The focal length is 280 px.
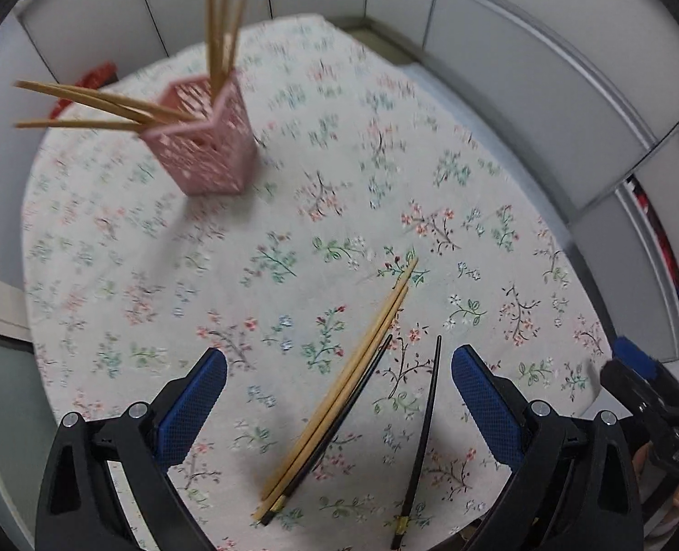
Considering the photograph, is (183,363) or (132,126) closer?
(132,126)

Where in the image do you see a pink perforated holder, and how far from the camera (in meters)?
(208,141), 0.179 meters

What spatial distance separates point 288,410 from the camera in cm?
19.8

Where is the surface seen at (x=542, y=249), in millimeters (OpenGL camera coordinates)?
(211, 27, -235)

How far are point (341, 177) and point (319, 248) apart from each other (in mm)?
77

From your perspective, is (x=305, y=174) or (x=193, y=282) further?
(x=305, y=174)

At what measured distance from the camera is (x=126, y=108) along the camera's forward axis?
0.431 feet

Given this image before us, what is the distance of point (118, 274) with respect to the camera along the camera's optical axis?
23.0cm

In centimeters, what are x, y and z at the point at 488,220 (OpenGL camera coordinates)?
(14.7, 5.4, -24.6)

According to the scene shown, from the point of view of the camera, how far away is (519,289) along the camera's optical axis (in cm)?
22.5

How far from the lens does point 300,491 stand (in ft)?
0.577

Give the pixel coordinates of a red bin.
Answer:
(96, 74)

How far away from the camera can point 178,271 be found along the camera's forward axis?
0.232 m

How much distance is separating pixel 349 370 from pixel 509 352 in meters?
0.142

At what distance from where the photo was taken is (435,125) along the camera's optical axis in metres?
0.283

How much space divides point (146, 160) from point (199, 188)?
0.123 meters

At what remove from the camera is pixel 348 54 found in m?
0.329

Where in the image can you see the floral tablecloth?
(482, 227)

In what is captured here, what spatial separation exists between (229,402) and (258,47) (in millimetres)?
502

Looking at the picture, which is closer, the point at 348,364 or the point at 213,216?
the point at 348,364
